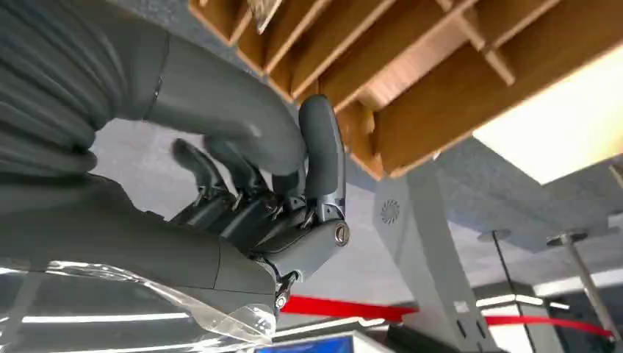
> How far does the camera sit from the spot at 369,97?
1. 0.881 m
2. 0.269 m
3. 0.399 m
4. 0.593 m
2
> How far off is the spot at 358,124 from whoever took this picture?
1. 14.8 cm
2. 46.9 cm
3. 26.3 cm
3
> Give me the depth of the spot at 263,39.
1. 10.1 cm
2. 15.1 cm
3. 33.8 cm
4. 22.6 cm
4
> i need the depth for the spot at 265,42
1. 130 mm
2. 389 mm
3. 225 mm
3
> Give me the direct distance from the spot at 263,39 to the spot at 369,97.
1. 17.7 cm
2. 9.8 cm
2
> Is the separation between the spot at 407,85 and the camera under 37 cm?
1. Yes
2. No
1
